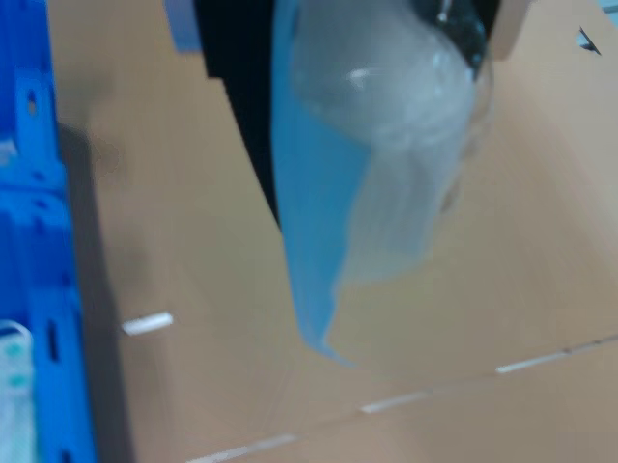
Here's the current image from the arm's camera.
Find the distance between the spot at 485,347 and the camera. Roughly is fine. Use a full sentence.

From the viewpoint of this photo, the spot at 485,347 is 35 cm away.

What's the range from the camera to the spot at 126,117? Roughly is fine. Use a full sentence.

The distance between the lens and the spot at 126,117 is 43 cm.

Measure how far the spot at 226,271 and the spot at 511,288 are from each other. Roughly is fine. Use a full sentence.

distance from the spot at 226,271 to the spot at 511,288 is roughly 18 cm

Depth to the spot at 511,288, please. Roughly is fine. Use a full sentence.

Judging by eye, the spot at 511,288 is 37 cm from the camera.

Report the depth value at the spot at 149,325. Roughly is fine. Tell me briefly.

The spot at 149,325 sits 35 cm from the camera.

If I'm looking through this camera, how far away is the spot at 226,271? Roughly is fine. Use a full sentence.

From the lens, the spot at 226,271 is about 37 cm away.

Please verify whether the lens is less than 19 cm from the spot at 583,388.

nope

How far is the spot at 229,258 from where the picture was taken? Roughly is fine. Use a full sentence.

From where the picture was taken, the spot at 229,258 is about 37 cm away.

